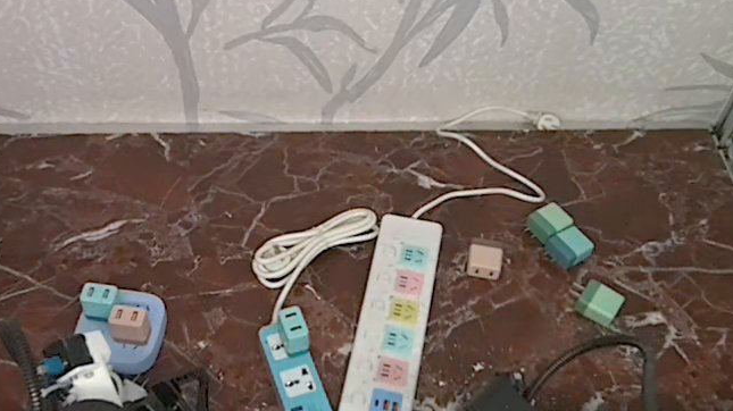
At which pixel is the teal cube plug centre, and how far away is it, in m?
(98, 300), 0.972 m
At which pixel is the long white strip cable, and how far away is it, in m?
(441, 133), 1.231 m
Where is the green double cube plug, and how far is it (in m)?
(561, 237), 1.090 m
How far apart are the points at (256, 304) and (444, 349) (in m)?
0.239
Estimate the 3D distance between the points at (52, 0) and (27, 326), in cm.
43.4
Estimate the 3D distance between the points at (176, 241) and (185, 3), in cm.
32.0
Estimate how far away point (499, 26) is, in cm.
116.6
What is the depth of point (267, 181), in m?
1.192
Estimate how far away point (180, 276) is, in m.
1.087
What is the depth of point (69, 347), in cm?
72.1
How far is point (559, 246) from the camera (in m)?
1.087
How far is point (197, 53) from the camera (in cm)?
118.9
